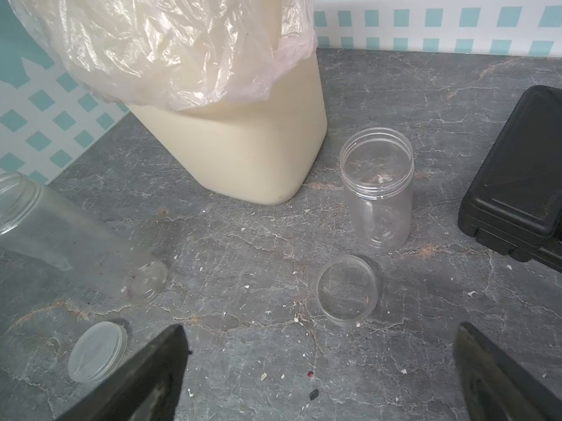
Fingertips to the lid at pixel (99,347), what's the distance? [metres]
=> Around 0.340 metres
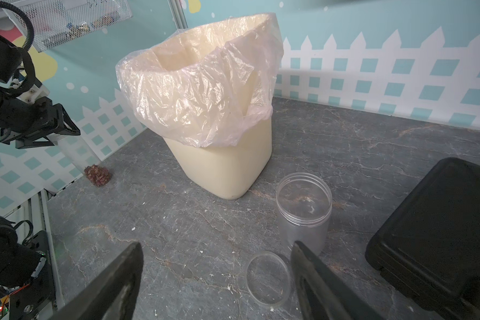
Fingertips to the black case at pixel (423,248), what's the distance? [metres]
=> Around 0.251 metres
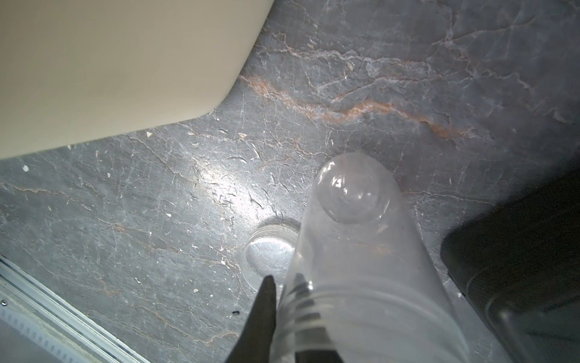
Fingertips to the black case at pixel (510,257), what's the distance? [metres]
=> Around 0.133 metres
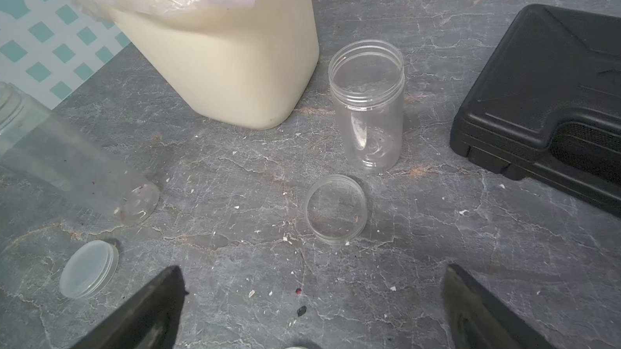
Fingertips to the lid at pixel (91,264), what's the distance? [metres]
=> Around 0.327 metres
